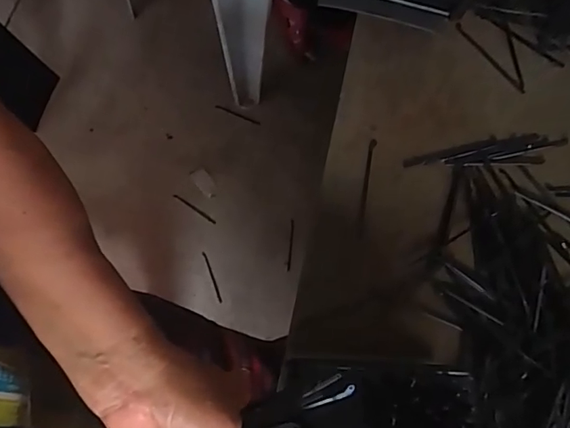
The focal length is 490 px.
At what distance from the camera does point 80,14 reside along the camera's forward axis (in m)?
1.119

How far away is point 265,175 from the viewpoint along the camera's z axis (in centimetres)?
103.5

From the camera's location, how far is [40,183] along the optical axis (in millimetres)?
318

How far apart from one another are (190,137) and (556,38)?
2.360 feet

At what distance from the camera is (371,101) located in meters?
0.535

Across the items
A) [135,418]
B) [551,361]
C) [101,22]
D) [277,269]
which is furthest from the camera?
[101,22]

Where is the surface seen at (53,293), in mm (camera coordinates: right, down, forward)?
(-143, 49, 303)

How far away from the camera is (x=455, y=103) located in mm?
558

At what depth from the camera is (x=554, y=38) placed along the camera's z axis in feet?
1.927

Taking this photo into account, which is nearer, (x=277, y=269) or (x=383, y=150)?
(x=383, y=150)

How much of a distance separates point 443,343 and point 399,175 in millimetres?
174

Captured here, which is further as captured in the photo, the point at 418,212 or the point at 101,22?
the point at 101,22

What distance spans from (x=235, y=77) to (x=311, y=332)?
0.721 m

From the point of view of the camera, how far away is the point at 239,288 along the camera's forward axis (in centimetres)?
98.0

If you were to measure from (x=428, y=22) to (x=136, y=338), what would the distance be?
0.464 metres

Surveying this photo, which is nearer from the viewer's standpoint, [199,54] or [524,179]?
[524,179]

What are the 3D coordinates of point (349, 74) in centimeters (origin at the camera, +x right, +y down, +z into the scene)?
(7.0, -15.1, 52.9)

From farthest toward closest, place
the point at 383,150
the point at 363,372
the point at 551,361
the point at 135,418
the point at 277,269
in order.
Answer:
1. the point at 277,269
2. the point at 383,150
3. the point at 551,361
4. the point at 363,372
5. the point at 135,418

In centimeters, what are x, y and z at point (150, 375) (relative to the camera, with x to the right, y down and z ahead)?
(-8.1, 9.7, 29.3)

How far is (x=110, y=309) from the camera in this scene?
301 mm

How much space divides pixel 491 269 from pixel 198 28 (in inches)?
35.90

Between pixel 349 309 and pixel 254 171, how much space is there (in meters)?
0.601

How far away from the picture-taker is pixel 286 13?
101.7 centimetres
